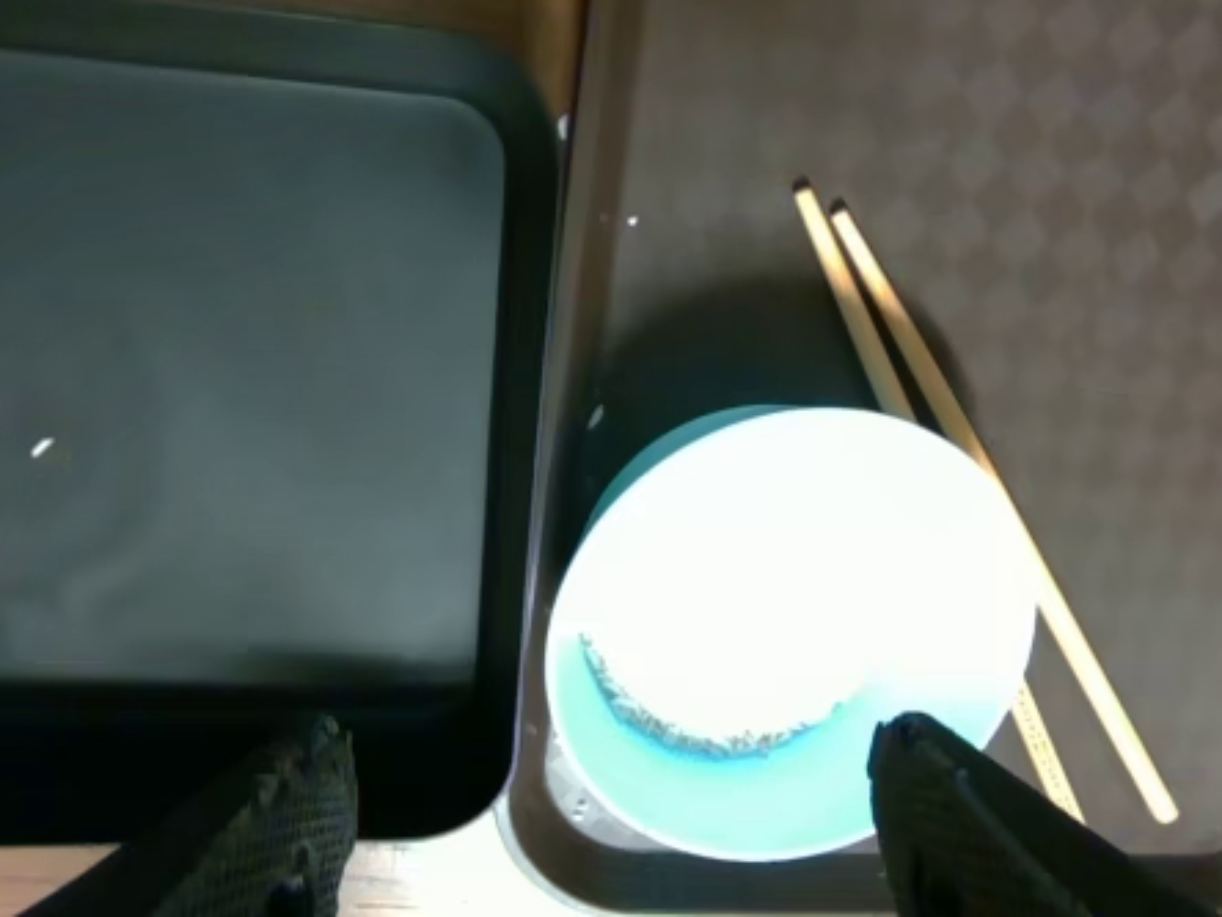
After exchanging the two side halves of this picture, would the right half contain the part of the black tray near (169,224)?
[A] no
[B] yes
B
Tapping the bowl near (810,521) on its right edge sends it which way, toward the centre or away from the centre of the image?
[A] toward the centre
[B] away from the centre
A
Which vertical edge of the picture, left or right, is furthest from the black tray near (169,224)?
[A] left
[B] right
B
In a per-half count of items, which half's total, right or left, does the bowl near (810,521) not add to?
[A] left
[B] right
A
